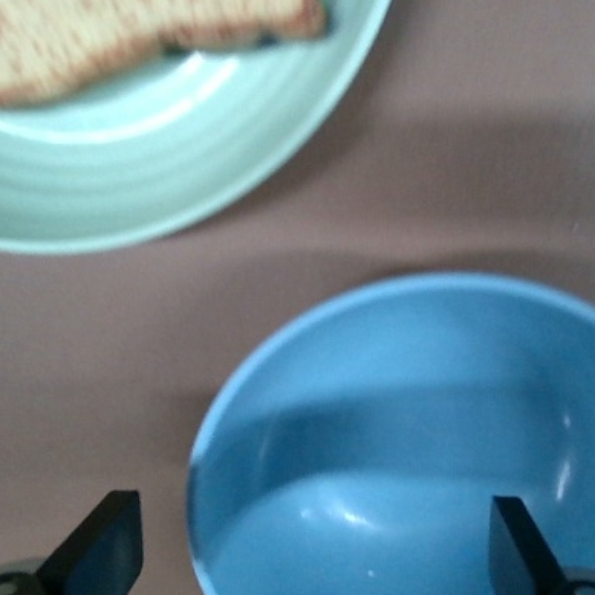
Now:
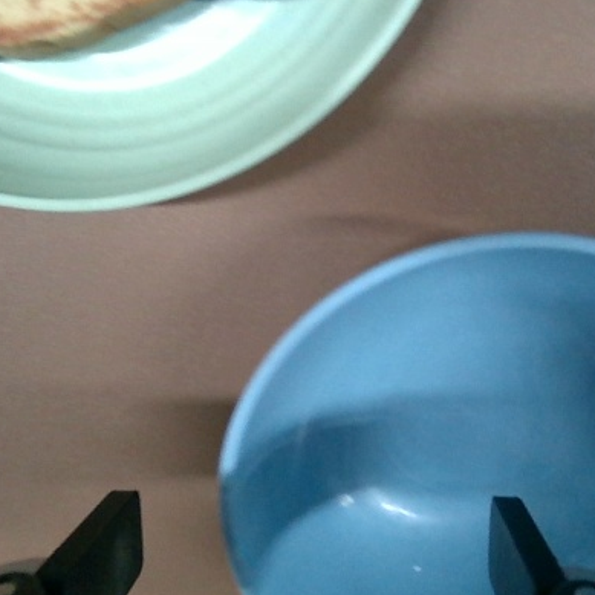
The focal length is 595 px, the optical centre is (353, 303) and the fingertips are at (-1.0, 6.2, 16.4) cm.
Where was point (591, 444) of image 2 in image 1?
[532, 456]
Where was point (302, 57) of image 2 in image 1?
[262, 109]
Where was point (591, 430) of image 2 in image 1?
[531, 444]
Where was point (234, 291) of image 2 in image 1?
[205, 319]
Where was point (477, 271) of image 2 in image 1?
[425, 300]
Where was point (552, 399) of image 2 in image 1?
[496, 417]
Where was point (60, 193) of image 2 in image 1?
[41, 235]
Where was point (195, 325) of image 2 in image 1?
[169, 350]
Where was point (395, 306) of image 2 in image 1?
[351, 332]
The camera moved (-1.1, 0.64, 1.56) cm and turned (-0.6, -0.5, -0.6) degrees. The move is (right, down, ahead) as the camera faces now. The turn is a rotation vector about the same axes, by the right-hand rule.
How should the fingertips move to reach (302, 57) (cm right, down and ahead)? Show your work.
Same point in image 1: (262, 109)
Lens distortion: small
With the camera's turn undone = (262, 109) rotated by (0.6, 0.5, 0.6) degrees = (269, 101)
Disparity in y = 101 − 57 = 44 px
Pixels from centre = 101 − 303 = -202 px
Depth = (focal length × move down − pixels from centre × move ahead) / disparity = (595 × 0.64 − (-202) × 1.56) / 44 = (380.8 − (-315.12)) / 44 = 695.92 / 44 = 15.8 cm
Right of the camera = (x − centre x) × depth / focal length = (302 − 353) × 15.8 / 595 = -1.4 cm
Down from the camera = (y − centre y) × depth / focal length = (57 − 303) × 15.8 / 595 = -6.5 cm
From the fingertips = (right, down, depth) − fingertips = (-1.4, -6.5, 15.8) − (-1.0, 6.2, 16.4) = (-0.4, -12.7, -0.6) cm
Between the fingers? no
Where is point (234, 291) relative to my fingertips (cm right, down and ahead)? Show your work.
Same point in image 1: (205, 319)
Lens distortion: small
With the camera's turn undone = (205, 319) rotated by (0.6, 0.5, 0.6) degrees = (210, 311)
Disparity in x = 210 − 234 = -24 px
Pixels from centre = 210 − 353 = -143 px
Depth = (focal length × move right − pixels from centre × move ahead) / disparity = (595 × (-1.1) − (-143) × 1.56) / (-24) = (-654.5 − (-223.08)) / (-24) = -431.42 / (-24) = 18.0 cm
Right of the camera = (x − centre x) × depth / focal length = (234 − 353) × 18.0 / 595 = -3.6 cm
Down from the camera = (y − centre y) × depth / focal length = (291 − 303) × 18.0 / 595 = -0.4 cm
From the fingertips = (right, down, depth) − fingertips = (-3.6, -0.4, 18.0) − (-1.0, 6.2, 16.4) = (-2.6, -6.6, 1.6) cm
Between the fingers? no
